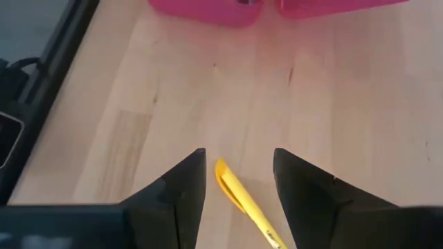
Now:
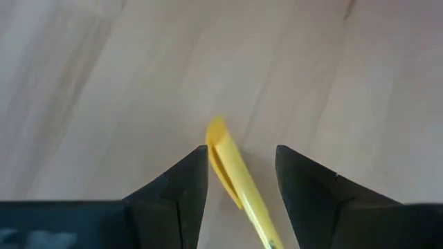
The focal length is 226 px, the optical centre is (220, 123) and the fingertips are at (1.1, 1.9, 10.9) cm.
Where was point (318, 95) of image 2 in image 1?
[282, 133]
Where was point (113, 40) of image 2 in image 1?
[153, 125]
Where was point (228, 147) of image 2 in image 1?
[230, 176]
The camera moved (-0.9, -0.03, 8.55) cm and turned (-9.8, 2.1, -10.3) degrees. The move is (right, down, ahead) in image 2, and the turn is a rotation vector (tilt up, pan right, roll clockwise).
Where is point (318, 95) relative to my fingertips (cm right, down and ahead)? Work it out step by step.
Same point in image 1: (282, 133)
Lens distortion: small
With the camera's turn undone = (282, 133) rotated by (9.8, -2.1, 10.3) degrees = (274, 105)
Parallax in x = 274 - 318 = -44 px
Pixels from centre = 274 - 220 = 54 px
Depth = (focal length * move right - pixels from centre * move ahead) / parallax = (226 * (-0.9) - 54 * 8.55) / (-44) = (-203.4 - 461.7) / (-44) = -665.1 / (-44) = 15.1 cm
Right of the camera = (x - centre x) * depth / focal length = (318 - 220) * 15.1 / 226 = 6.5 cm
Down from the camera = (y - centre y) * depth / focal length = (95 - 123) * 15.1 / 226 = -1.9 cm
From the fingertips = (right, down, depth) - fingertips = (6.5, -1.9, 15.1) - (1.1, 1.9, 10.9) = (5.4, -3.8, 4.2) cm
Between the fingers? no
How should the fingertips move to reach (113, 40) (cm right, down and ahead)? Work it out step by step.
Same point in image 1: (153, 125)
Lens distortion: small
With the camera's turn undone = (153, 125) rotated by (9.8, -2.1, 10.3) degrees = (147, 73)
Parallax in x = 147 - 113 = 34 px
Pixels from centre = 147 - 220 = -73 px
Depth = (focal length * move right - pixels from centre * move ahead) / parallax = (226 * (-0.9) - (-73) * 8.55) / 34 = (-203.4 - (-624.15)) / 34 = 420.75 / 34 = 12.4 cm
Right of the camera = (x - centre x) * depth / focal length = (113 - 220) * 12.4 / 226 = -5.9 cm
Down from the camera = (y - centre y) * depth / focal length = (40 - 123) * 12.4 / 226 = -4.6 cm
From the fingertips = (right, down, depth) - fingertips = (-5.9, -4.6, 12.4) - (1.1, 1.9, 10.9) = (-7.0, -6.5, 1.5) cm
Between the fingers? no
